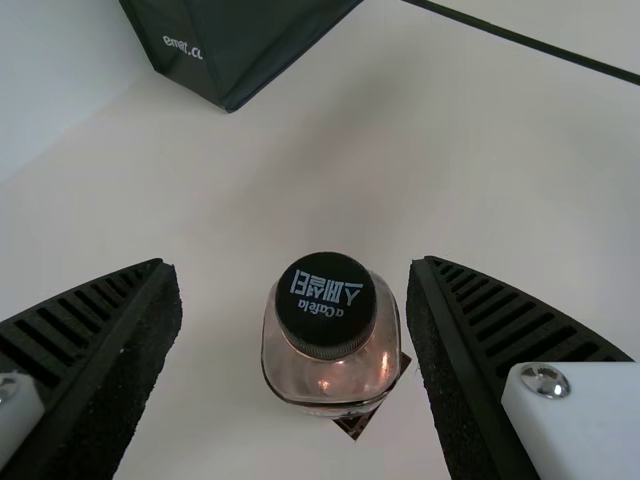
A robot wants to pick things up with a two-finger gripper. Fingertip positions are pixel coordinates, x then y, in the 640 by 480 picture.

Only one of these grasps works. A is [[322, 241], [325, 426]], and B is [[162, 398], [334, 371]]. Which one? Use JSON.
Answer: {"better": "A", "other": "finger_hits_object"}

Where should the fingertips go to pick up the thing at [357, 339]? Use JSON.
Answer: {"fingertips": [[247, 345], [410, 319]]}

